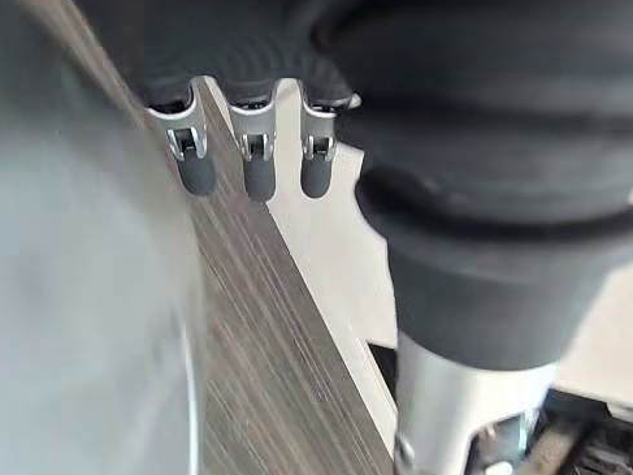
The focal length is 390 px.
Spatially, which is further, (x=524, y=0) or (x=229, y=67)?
(x=229, y=67)

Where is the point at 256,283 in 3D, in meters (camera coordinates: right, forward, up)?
(-0.113, 0.752, -0.087)

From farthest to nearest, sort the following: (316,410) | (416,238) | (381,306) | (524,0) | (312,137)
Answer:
1. (316,410)
2. (381,306)
3. (312,137)
4. (416,238)
5. (524,0)

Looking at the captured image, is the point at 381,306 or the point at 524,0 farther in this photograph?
the point at 381,306

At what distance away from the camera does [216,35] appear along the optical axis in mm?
65

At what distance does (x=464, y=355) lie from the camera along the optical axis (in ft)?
0.233

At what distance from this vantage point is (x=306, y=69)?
67mm

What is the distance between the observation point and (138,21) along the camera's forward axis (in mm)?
65

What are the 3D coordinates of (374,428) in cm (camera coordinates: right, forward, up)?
(14.0, 92.2, -45.3)

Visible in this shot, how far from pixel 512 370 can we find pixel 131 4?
3.46 inches

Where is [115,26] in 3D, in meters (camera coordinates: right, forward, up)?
(-0.034, 0.067, 0.035)

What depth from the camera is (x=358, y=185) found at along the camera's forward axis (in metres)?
0.076

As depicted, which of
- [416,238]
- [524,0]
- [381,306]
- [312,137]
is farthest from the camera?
[381,306]

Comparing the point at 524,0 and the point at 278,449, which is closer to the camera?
the point at 524,0

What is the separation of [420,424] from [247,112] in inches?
5.15

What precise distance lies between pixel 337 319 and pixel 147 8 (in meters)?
0.811

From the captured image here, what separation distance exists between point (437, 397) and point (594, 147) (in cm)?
5.0

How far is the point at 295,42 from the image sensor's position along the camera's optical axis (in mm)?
62

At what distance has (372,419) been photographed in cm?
92.0

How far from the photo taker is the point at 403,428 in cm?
7.6

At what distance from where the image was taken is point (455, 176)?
53mm

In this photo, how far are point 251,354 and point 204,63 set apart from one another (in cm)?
72.4

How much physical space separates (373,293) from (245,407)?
1.073ft
